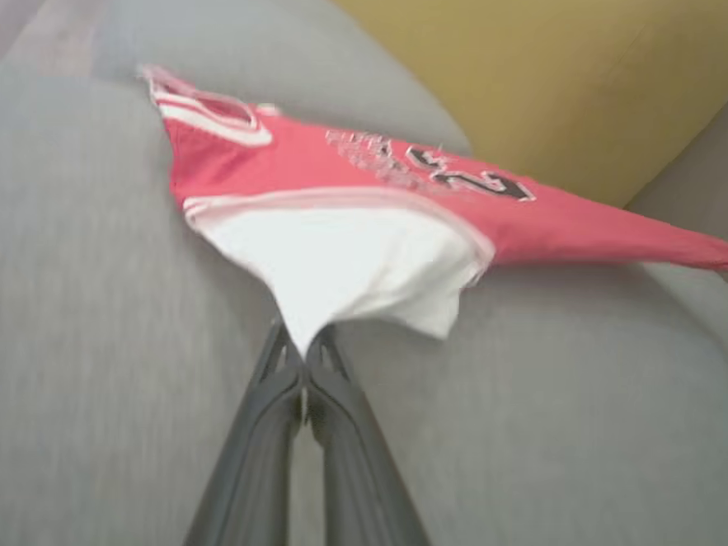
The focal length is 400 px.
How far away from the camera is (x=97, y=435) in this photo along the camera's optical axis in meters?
0.107

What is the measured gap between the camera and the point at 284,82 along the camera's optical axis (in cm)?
50.5

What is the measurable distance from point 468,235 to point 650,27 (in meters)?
0.574

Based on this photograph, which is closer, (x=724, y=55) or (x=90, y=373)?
(x=90, y=373)

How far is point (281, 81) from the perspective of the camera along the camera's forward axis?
50.3 centimetres

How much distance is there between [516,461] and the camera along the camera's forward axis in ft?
0.577

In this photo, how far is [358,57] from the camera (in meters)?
0.676

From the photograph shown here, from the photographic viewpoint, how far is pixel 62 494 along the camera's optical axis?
0.309 feet

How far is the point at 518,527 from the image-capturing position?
156 millimetres

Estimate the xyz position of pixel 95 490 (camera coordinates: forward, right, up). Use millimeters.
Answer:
(99, -74, -61)

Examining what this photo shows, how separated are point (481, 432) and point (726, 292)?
1.672 ft

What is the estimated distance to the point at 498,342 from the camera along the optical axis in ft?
0.742

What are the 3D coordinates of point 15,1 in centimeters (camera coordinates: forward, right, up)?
(111.9, -111.4, 88.7)

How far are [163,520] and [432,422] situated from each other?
10.7 centimetres

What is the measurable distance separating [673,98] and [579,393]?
2.089ft

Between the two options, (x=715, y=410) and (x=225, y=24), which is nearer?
(x=715, y=410)

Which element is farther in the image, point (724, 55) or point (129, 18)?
point (724, 55)
